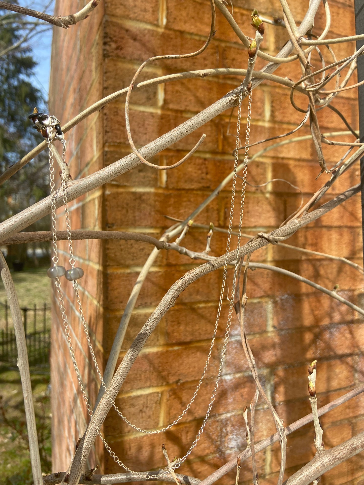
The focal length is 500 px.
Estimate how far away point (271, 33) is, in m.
1.032
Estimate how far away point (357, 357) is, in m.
1.127
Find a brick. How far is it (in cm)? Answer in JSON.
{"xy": [222, 403], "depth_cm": 96.8}
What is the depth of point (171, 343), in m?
0.923
